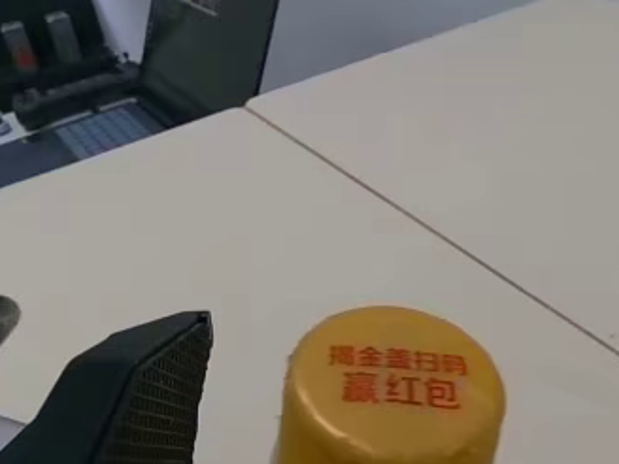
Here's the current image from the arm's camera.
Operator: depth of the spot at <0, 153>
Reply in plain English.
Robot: The spot at <0, 153> appears at a camera distance of 937 millimeters.
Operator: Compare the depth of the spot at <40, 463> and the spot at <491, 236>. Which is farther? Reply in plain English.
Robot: Looking at the spot at <40, 463> and the spot at <491, 236>, the one further back is the spot at <491, 236>.
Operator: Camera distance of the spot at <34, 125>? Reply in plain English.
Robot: The distance between the lens and the spot at <34, 125> is 979 millimeters.
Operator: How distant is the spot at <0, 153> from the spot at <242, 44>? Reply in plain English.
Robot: The distance separating the spot at <242, 44> and the spot at <0, 153> is roughly 329 millimeters.
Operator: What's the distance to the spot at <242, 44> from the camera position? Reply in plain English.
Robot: From where the picture was taken, the spot at <242, 44> is about 879 millimeters away.
